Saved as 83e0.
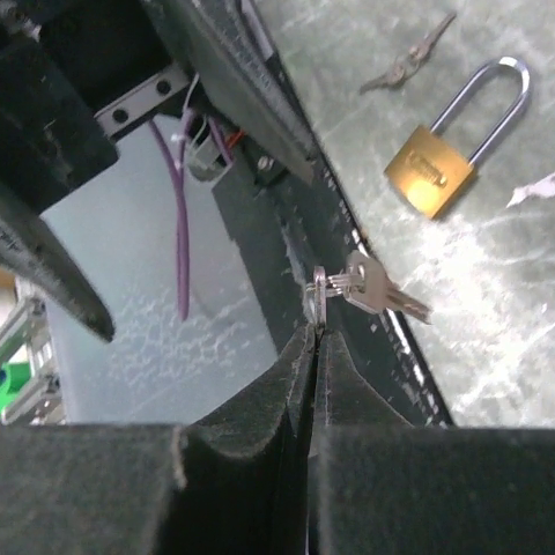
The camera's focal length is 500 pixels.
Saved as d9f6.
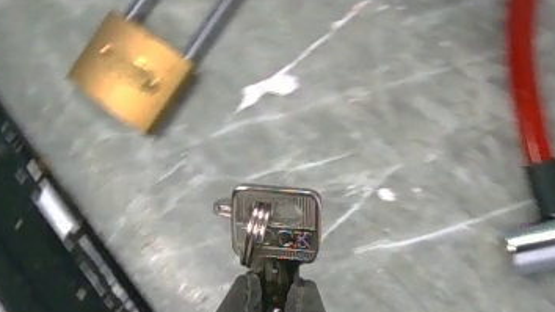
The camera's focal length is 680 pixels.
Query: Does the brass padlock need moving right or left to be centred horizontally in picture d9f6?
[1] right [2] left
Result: 1
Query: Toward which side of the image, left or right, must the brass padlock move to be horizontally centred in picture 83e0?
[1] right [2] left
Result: 2
